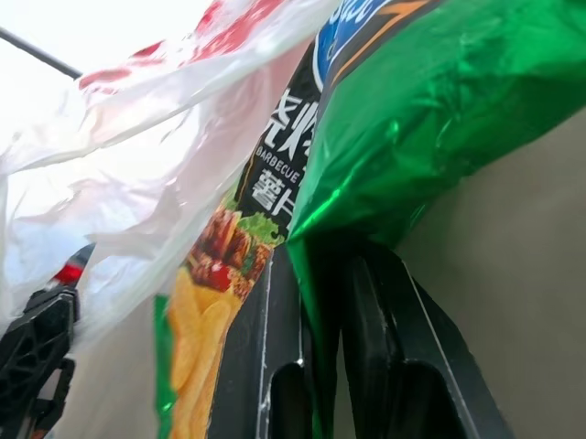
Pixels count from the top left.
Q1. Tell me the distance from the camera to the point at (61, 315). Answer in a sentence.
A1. It's about 7.7in away.

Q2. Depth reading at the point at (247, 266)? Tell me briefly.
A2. Maybe 4.7in.

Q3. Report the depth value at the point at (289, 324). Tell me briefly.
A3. 2.4in.

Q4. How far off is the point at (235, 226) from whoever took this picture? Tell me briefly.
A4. 5.0in.

